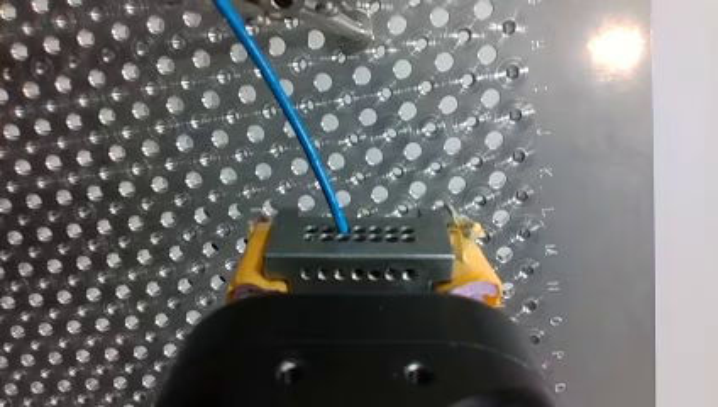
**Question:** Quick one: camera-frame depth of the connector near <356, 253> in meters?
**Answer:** The camera is 0.13 m from the connector near <356, 253>.

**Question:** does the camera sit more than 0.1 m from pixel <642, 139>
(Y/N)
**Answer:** Y

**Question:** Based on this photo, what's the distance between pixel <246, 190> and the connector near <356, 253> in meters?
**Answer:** Roughly 0.16 m.

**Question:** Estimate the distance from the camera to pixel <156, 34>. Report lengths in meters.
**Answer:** 0.26 m, roughly.

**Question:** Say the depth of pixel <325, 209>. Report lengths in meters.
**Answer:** I'd estimate 0.28 m.

